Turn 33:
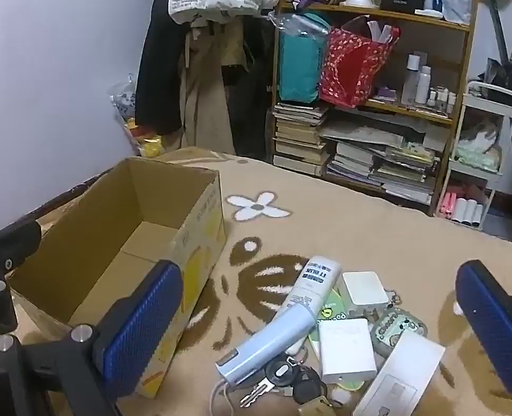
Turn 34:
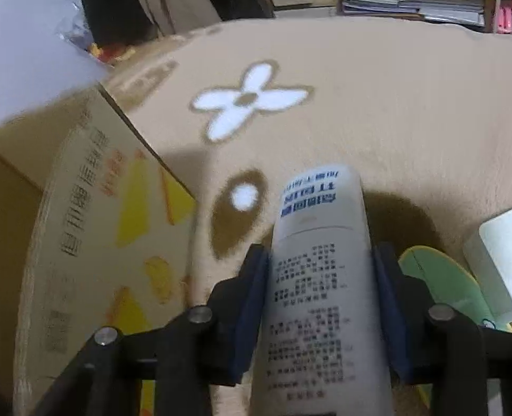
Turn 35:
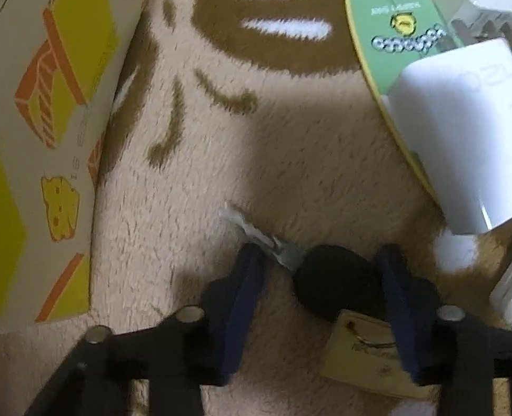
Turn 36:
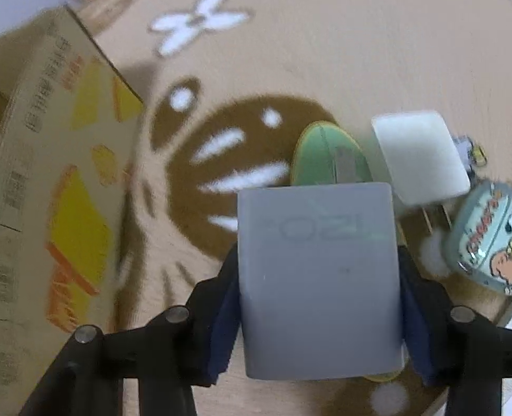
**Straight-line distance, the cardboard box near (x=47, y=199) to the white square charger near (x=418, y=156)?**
190 mm.

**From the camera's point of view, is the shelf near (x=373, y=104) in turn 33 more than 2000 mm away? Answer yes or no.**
No.

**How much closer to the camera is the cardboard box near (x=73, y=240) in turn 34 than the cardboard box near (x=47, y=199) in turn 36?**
27 mm.

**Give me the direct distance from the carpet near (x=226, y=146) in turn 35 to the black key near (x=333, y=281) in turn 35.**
70 mm.

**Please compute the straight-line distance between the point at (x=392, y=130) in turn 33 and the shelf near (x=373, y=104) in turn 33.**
151 mm.

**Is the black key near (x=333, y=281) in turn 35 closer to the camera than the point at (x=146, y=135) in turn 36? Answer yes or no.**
Yes.

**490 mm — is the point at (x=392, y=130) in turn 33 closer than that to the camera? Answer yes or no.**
No.

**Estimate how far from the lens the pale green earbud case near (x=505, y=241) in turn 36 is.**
123 mm.

